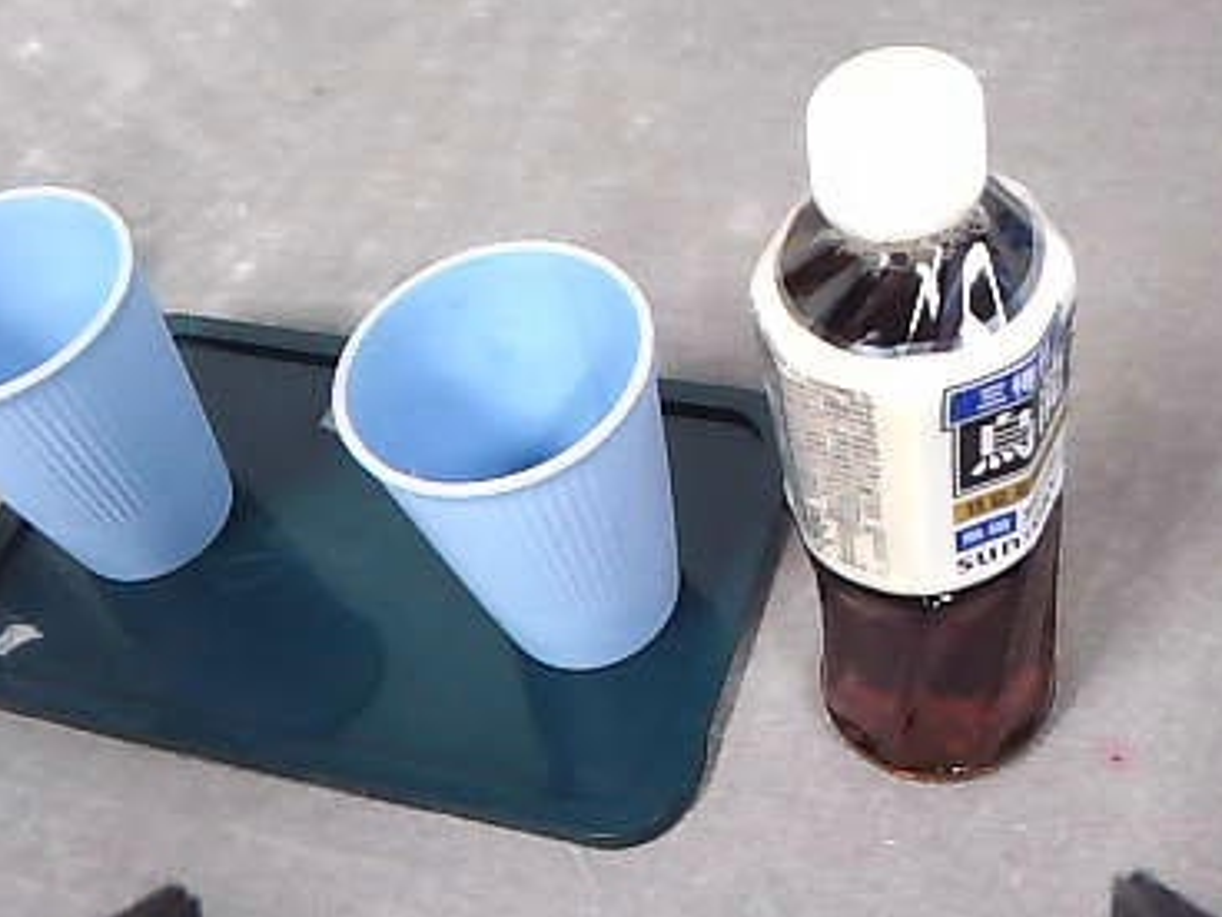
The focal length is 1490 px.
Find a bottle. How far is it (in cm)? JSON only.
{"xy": [918, 284], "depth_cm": 27.1}
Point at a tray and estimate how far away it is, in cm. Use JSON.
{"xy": [313, 649], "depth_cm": 46.7}
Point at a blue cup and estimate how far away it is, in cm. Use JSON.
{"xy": [11, 333], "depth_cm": 46.6}
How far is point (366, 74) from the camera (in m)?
0.62
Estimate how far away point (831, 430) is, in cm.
29.3
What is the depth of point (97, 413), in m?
0.43
